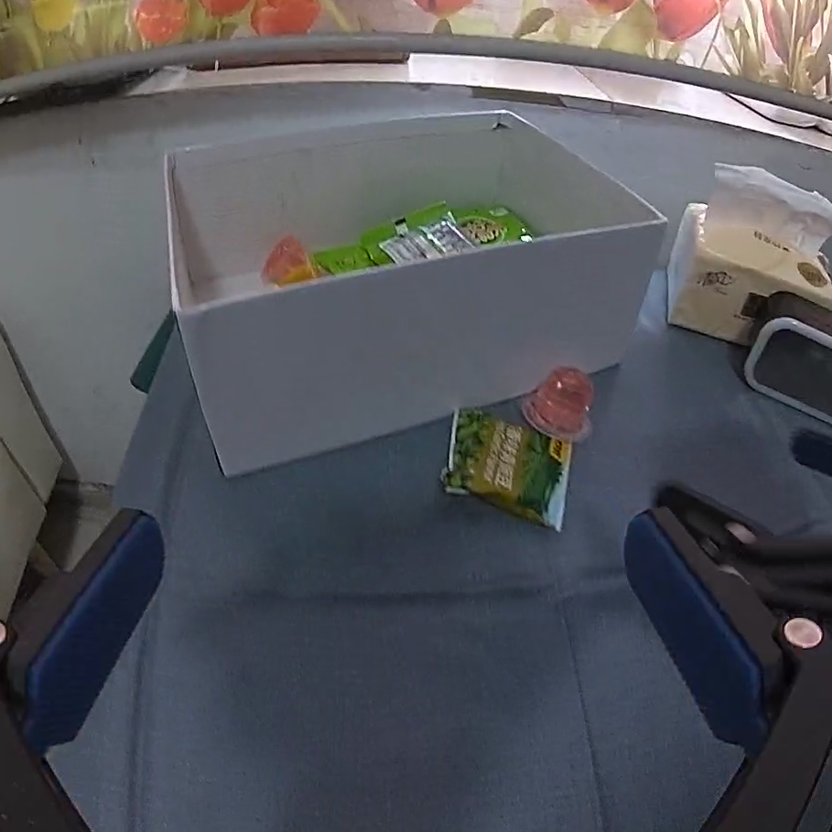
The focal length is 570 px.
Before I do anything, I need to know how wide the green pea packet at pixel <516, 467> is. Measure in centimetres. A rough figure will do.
~7 centimeters
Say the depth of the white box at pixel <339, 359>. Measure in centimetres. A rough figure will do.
~28 centimeters
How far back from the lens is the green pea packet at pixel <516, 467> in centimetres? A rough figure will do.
~30 centimeters
